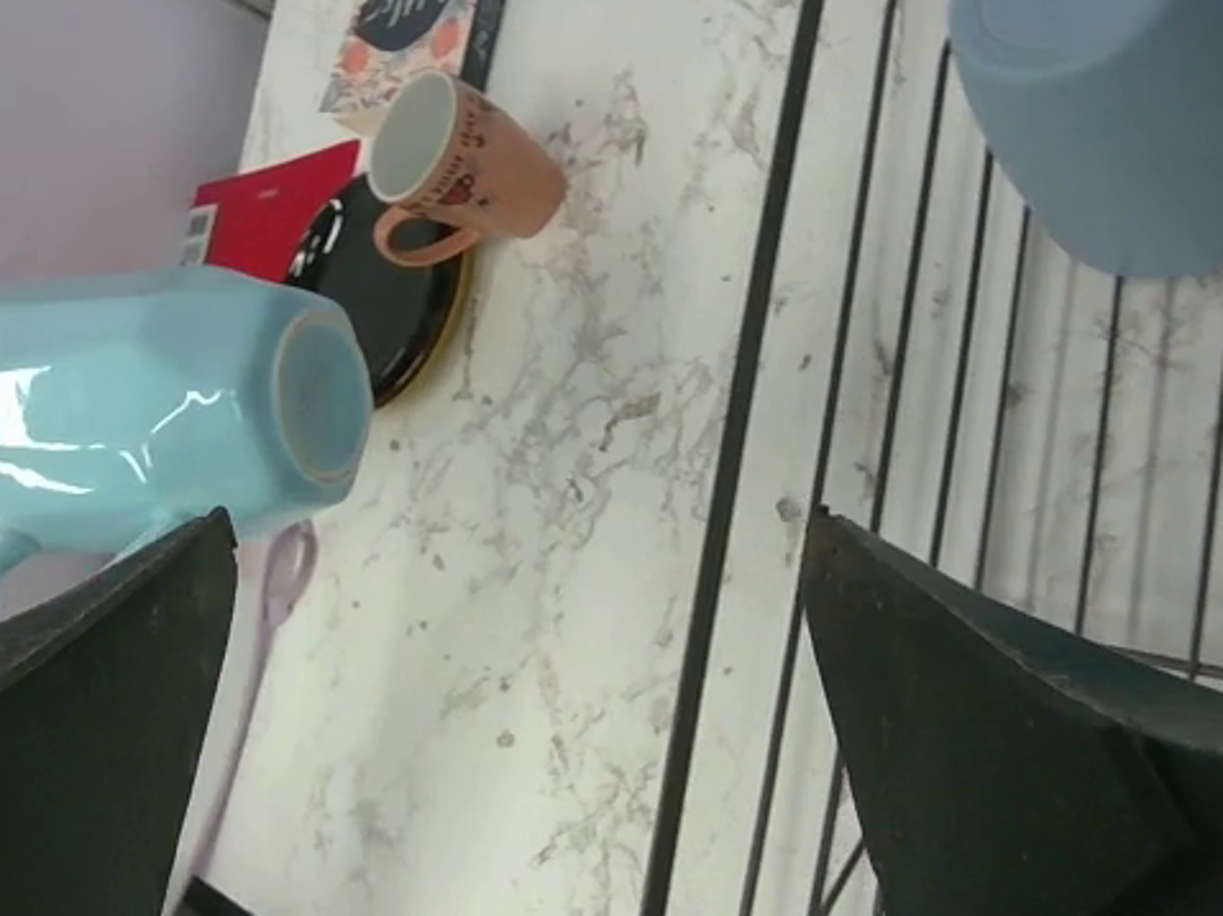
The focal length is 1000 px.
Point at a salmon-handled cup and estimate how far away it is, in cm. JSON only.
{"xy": [451, 162], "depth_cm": 46.9}
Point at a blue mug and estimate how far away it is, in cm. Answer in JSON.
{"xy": [1144, 93], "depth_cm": 22.3}
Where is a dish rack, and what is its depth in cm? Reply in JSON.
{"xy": [1139, 482], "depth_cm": 30.6}
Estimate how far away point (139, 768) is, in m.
0.111
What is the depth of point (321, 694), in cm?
57.9
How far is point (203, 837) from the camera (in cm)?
62.8
